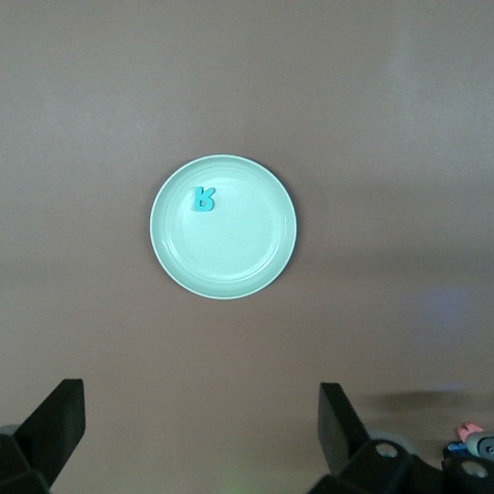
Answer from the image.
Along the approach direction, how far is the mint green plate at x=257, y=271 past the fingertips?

16.0 inches

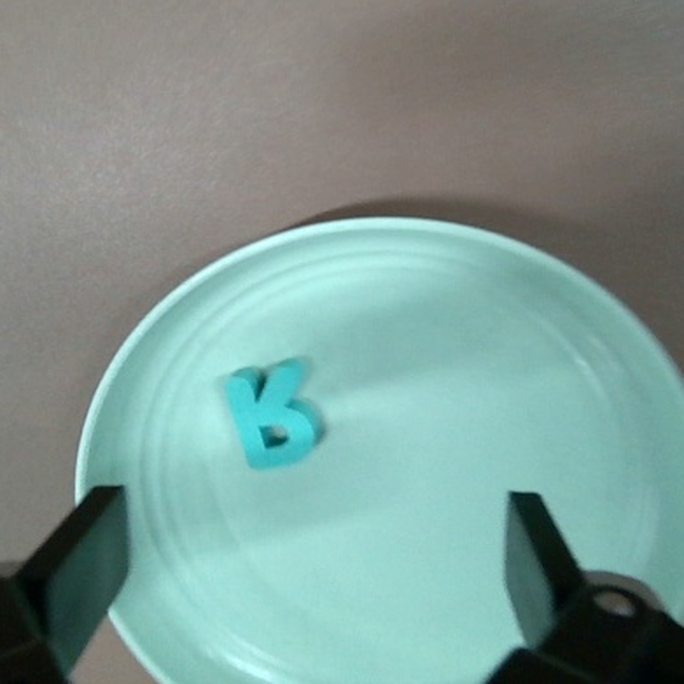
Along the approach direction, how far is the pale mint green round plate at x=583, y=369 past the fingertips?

2.1 inches

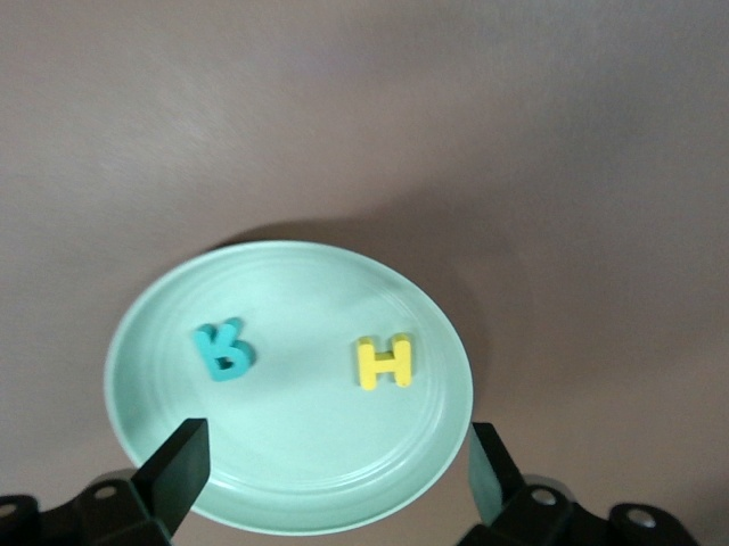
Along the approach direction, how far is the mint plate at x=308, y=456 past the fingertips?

4.5 inches

